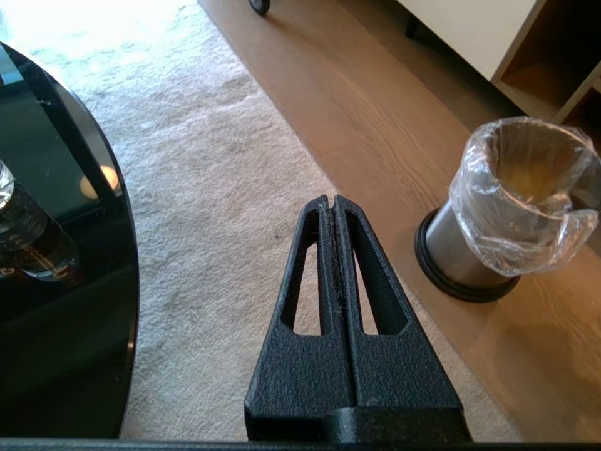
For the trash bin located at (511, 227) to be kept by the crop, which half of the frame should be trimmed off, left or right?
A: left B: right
A
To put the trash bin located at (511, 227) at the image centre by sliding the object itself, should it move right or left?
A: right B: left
B
